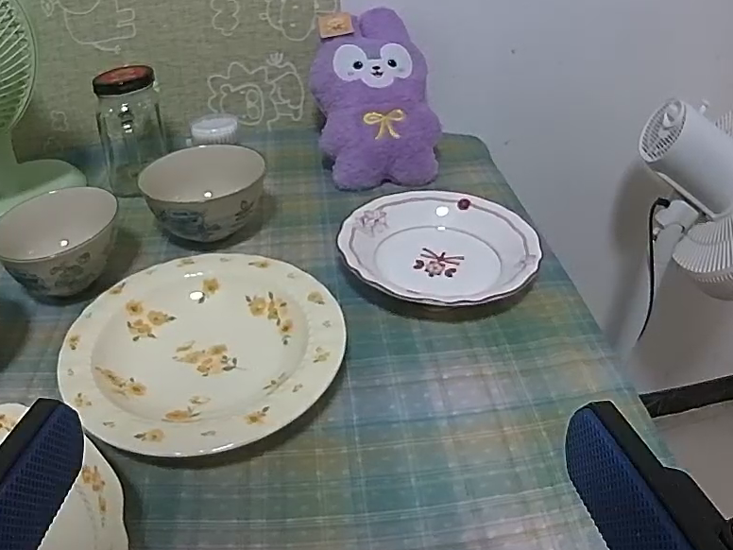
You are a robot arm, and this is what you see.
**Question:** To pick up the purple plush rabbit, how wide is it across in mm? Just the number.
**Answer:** 117

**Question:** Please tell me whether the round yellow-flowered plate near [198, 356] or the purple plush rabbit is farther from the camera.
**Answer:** purple plush rabbit

